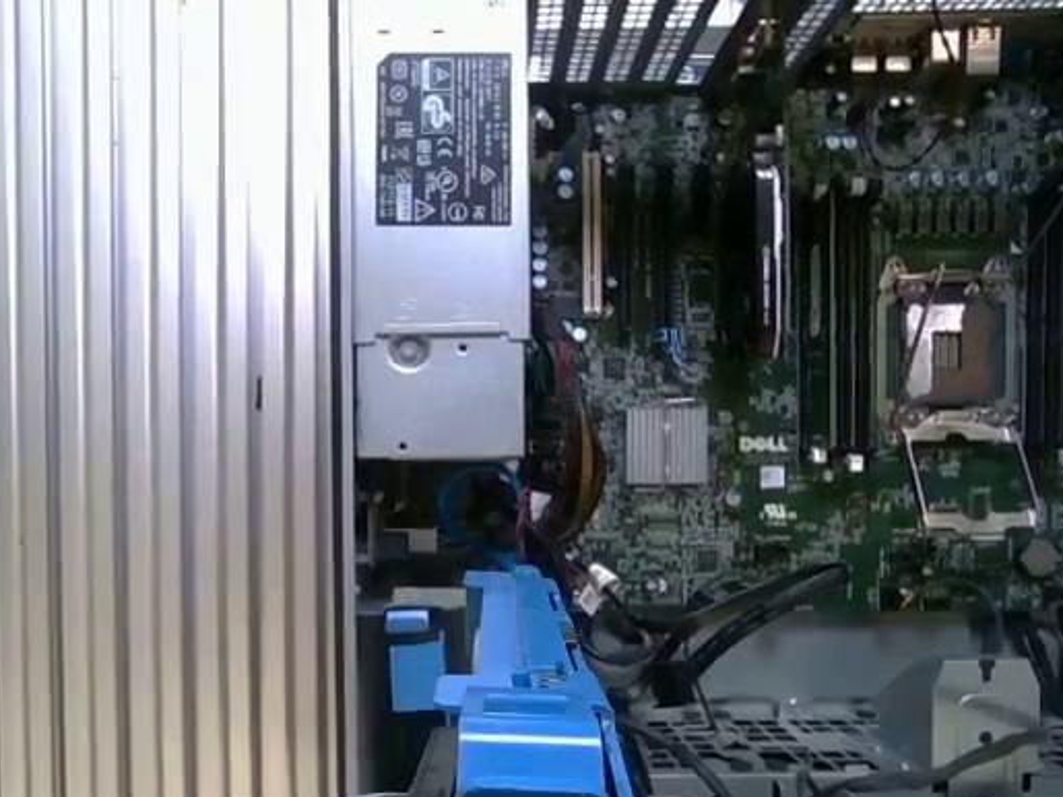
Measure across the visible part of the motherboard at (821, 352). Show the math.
True span ≈ 25.0 cm
Endpoints: (821, 89), (821, 560)
Span in pixels = 560 − 89 = 471 px
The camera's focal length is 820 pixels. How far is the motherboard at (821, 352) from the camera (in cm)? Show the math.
Depth = focal length × true span / span in pixels = 820 × 25.0 / 471 = 43.5 cm
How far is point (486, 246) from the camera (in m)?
0.299
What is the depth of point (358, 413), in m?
0.302
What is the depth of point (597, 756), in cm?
10.7
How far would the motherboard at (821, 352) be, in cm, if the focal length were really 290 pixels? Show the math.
Depth = focal length × true span / span in pixels = 290 × 25.0 / 471 = 15.4 cm
